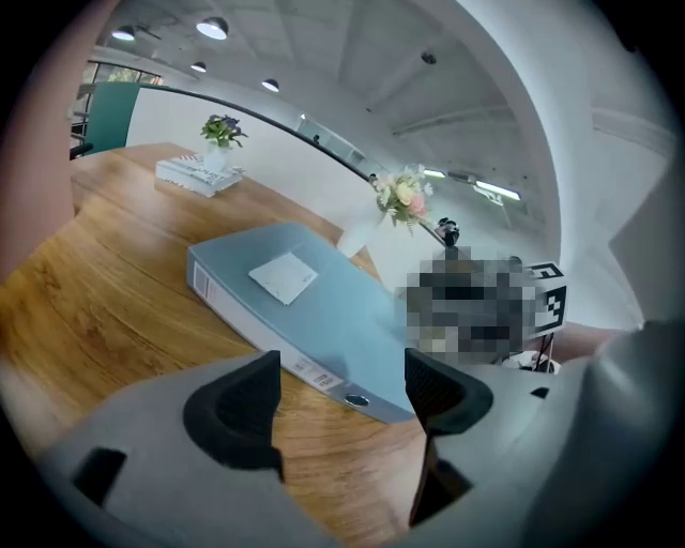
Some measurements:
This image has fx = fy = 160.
| farther target (the surface at 360,389, the surface at 291,288) | The surface at 291,288. |
| the surface at 331,331 depth (from camera) | 7 inches. |
| farther one between the surface at 465,153 and the surface at 353,386 | The surface at 465,153. |
| camera range to the surface at 412,369 | 3 inches. |
| lens-to-surface at 286,411 distance | 5 inches. |
